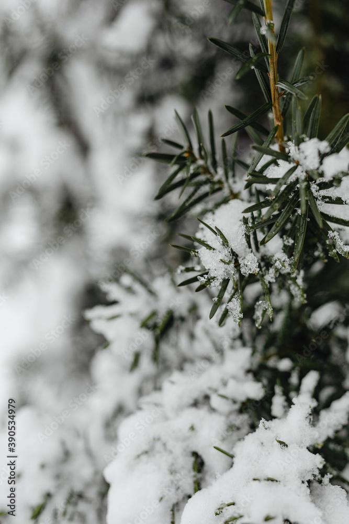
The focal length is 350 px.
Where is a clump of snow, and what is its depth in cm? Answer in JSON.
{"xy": [223, 252], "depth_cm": 14.9}
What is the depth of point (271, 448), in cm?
15.2
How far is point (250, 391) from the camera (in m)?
0.188
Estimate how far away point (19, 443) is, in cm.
21.8
